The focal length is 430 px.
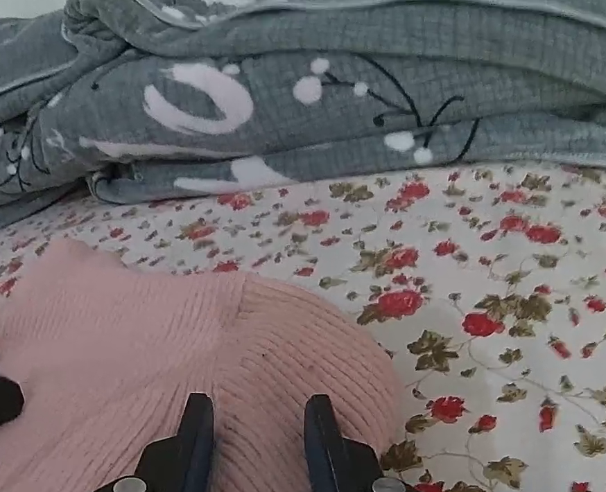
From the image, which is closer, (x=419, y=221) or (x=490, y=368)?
(x=490, y=368)

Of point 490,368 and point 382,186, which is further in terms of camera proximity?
point 382,186

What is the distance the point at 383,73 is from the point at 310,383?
249 millimetres

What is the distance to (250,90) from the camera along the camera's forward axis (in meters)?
0.326

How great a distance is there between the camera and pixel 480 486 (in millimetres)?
116

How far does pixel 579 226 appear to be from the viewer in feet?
0.749

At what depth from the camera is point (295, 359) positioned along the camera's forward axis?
14.1 cm

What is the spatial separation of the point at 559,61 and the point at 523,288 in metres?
0.188

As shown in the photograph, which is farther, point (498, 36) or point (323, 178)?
point (323, 178)

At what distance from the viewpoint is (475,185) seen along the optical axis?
0.285 meters

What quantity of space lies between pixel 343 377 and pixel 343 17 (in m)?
0.275

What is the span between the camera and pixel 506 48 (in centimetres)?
26.2

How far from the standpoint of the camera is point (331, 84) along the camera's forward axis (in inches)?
12.23

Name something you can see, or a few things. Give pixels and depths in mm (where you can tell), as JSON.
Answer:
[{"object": "pink ribbed knit garment", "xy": [124, 340]}, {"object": "bunched grey blanket", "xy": [388, 89], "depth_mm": 303}]

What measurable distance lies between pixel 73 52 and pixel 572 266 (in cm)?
50.4

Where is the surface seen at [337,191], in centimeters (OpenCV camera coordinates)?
(2.6, -4.0, 31.5)

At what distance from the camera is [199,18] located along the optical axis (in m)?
0.368

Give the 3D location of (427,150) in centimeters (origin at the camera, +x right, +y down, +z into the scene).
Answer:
(9.5, -7.4, 31.1)
